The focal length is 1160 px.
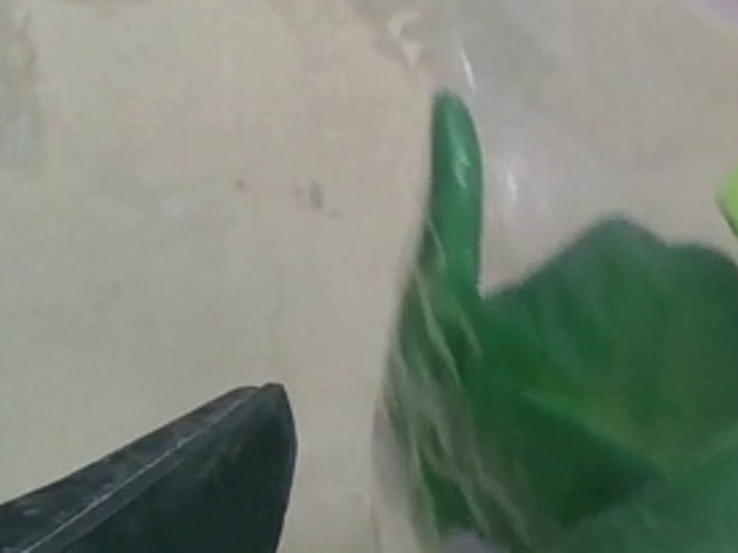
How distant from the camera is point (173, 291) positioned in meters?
0.44

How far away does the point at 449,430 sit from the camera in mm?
261

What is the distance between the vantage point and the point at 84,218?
0.44 meters

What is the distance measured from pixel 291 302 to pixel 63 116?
0.10 meters

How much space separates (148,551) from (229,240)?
340mm

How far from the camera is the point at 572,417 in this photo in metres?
0.24

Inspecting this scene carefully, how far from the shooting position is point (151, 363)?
0.43m

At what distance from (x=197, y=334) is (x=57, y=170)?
0.249ft

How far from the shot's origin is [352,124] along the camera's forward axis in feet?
1.59

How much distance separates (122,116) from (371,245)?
0.10 meters

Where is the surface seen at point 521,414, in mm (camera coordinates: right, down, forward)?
(32, 29, 243)

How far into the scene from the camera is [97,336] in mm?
428

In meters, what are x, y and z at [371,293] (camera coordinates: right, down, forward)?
(0.003, 0.006, 0.461)

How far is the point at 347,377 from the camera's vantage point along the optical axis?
44.6 cm

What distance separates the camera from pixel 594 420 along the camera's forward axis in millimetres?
235

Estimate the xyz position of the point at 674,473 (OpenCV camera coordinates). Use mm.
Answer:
(61, 40, 227)
